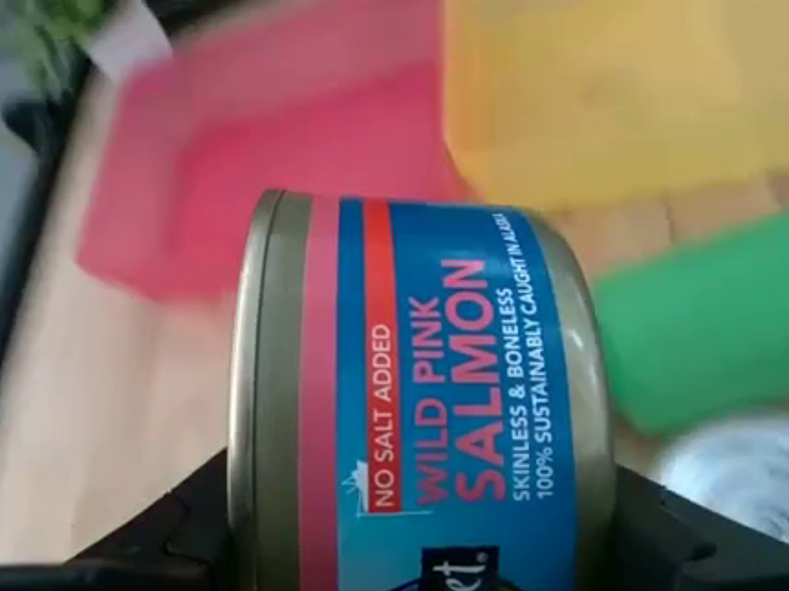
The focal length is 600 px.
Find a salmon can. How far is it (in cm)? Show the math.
Location: (414, 440)
Endpoints: (231, 425), (608, 425)
Size in pixels = 608 - 231 = 377 px
Actual size ≈ 4.4 cm
Distance from the camera = focal length × actual size / size in pixels = 600 × 4.4 / 377 = 7.0 cm
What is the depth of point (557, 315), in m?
0.074
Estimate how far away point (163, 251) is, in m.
0.468
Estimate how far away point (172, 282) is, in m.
0.396
